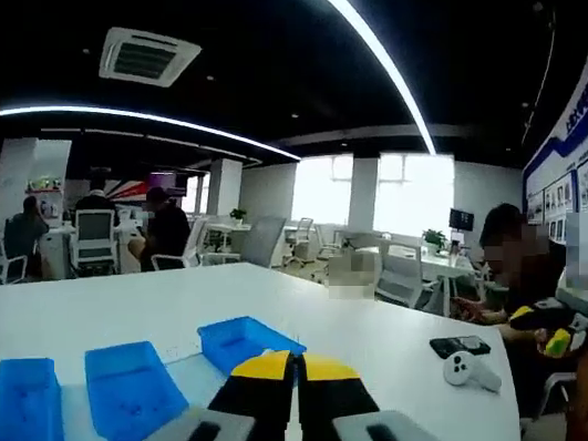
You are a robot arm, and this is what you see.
Q1. Which has more distance from the camera: pixel [290, 268] or pixel [349, 236]?
A1. pixel [349, 236]

Q2. What's the depth of pixel [197, 381] in this frame? In centimetres, please. Round it.
A2. 28 cm

Q3. From the camera, how far is pixel [357, 167]? In centimetres, please. Round it.
A3. 497 cm

